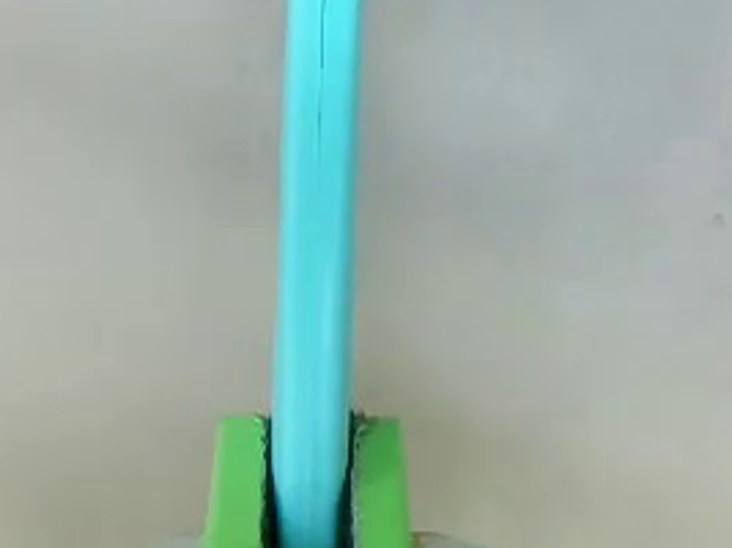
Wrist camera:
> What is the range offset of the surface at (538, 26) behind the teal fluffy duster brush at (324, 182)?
9.1 centimeters
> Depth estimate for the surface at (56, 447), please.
23.6 centimeters
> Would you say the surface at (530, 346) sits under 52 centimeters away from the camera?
yes
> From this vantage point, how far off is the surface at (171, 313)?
23.1 centimeters
